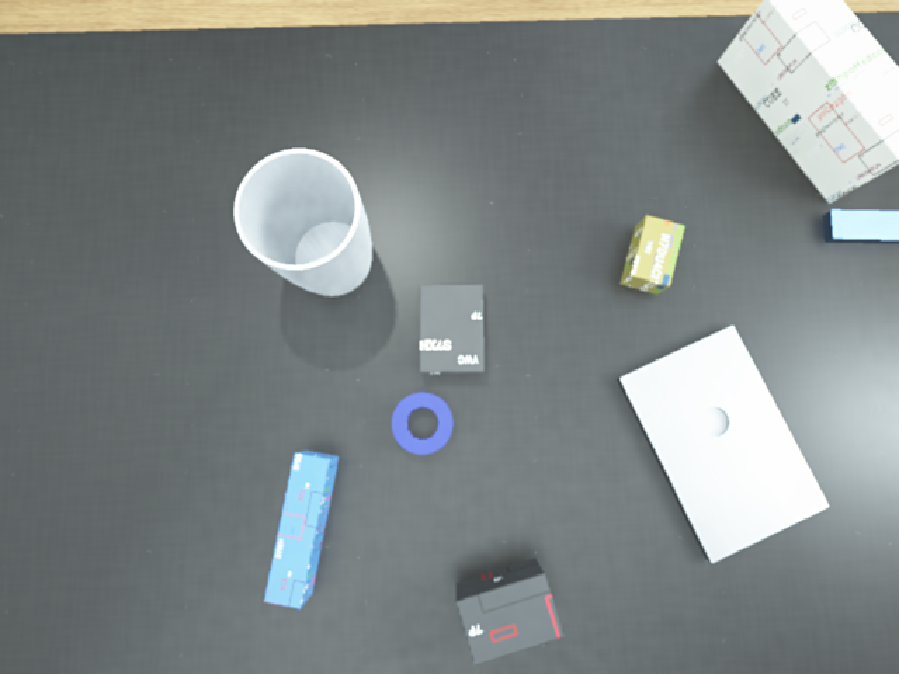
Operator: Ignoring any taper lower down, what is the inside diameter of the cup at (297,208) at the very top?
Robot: ~3.7 inches
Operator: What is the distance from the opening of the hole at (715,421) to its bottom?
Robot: ~0.3 inches
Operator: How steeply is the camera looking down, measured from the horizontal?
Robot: ~82 degrees
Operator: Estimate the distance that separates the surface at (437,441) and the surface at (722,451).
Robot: ~11.0 inches
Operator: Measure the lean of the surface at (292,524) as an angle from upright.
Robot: ~90 degrees
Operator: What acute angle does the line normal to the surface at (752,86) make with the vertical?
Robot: ~90 degrees
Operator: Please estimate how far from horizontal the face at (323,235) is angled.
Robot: ~0 degrees
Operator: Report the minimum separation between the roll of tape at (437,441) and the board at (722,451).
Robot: ~6.7 inches
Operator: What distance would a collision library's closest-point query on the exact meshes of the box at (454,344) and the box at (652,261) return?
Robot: ~5.7 inches
